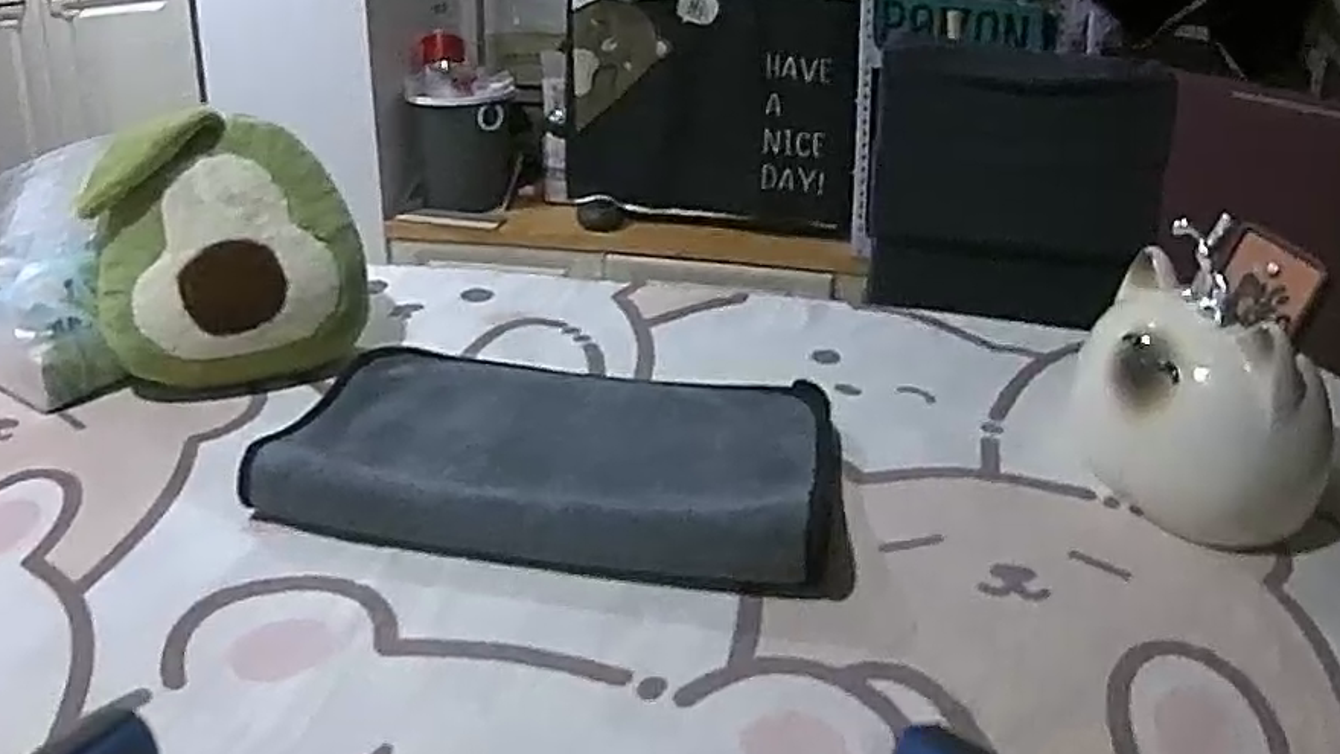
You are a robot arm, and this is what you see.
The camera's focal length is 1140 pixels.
<question>Which way would a fan aimed from the green avocado plush at the white ceramic cat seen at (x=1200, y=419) push the air, right or left as seen by the camera?
A: right
B: left</question>
<answer>A</answer>
<question>If the green avocado plush tows the white ceramic cat behind it, which way is the pair heading in the image, left or right?
A: right
B: left</question>
<answer>B</answer>
